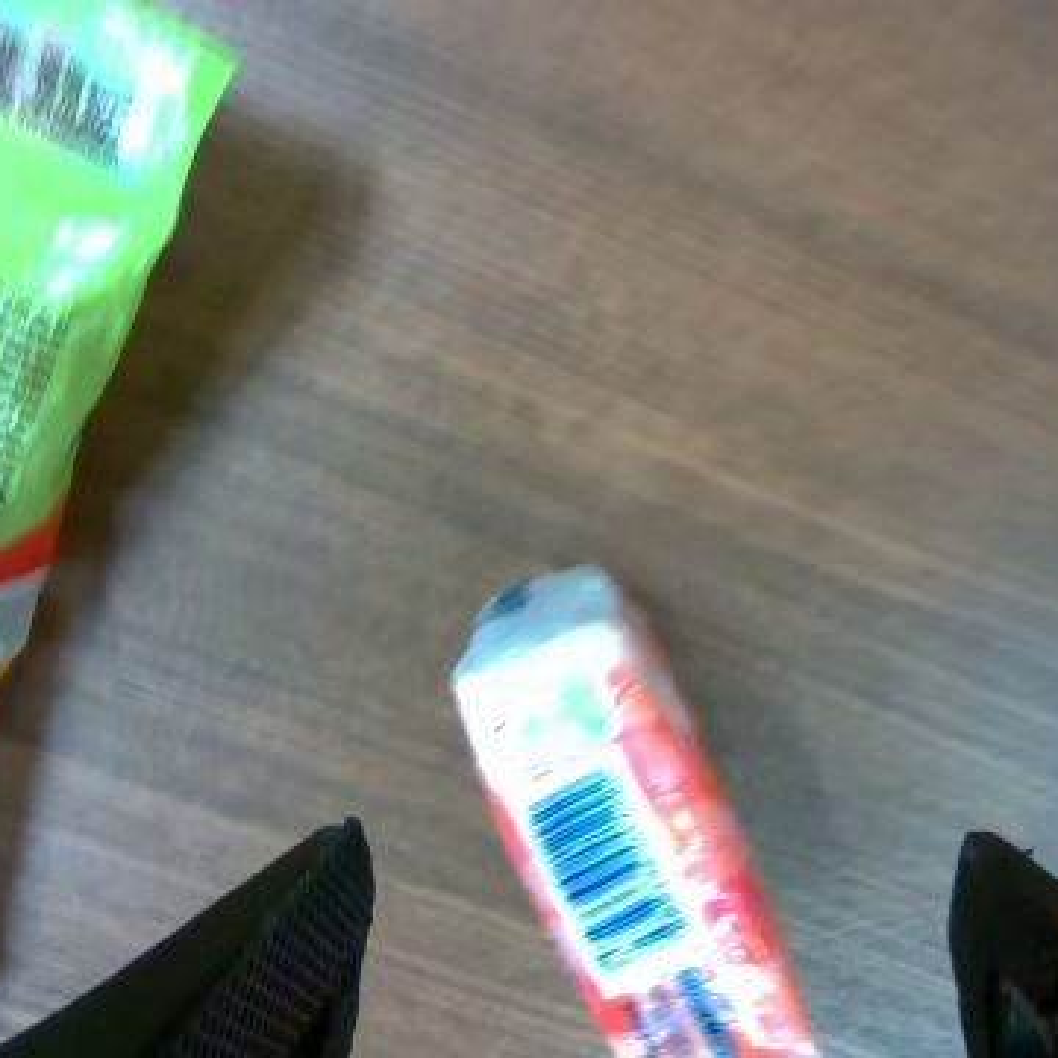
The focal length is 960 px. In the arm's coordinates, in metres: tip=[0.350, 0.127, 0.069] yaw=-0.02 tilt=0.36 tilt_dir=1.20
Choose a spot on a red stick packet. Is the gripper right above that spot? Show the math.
Red stick packet: at (615, 818)
Going straight down, the gripper lands at: (633, 780)
Offset right in the picture ≈ -0.002 m
Offset up in the picture ≈ -0.005 m
Picture right, in the arm's axes = (cos(yaw), sin(yaw)) = (cos(-0.02), sin(-0.02)) = (1.000, -0.020)
Picture up, in the arm's axes = (-sin(yaw), cos(yaw)) = (0.020, 1.000)
Move = offset right × picture right + offset up × picture up = -0.002 × (1.000, -0.020) + (-0.005) × (0.020, 1.000) = (-0.002, -0.005) m
Target = tip + move = (0.350, 0.127) + (-0.002, -0.005) = (0.348, 0.122) m
Distance to move = √((-0.002)² + (-0.005)²) = 0.005 m
Lined up (within 0.02 m)? 0.005 < 0.02, so yes
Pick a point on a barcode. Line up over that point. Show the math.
Barcode: at (621, 906)
Going straight down, the gripper lands at: (633, 780)
Offset right in the picture ≈ -0.002 m
Offset up in the picture ≈ -0.017 m
Picture right, in the arm's axes = (cos(yaw), sin(yaw)) = (cos(-0.02), sin(-0.02)) = (1.000, -0.020)
Picture up, in the arm's axes = (-sin(yaw), cos(yaw)) = (0.020, 1.000)
Move = offset right × picture right + offset up × picture up = -0.002 × (1.000, -0.020) + (-0.017) × (0.020, 1.000) = (-0.002, -0.017) m
Target = tip + move = (0.350, 0.127) + (-0.002, -0.017) = (0.348, 0.110) m
Distance to move = √((-0.002)² + (-0.017)²) = 0.017 m
Lined up to begin with (within 0.02 m)? 0.017 < 0.02, so yes
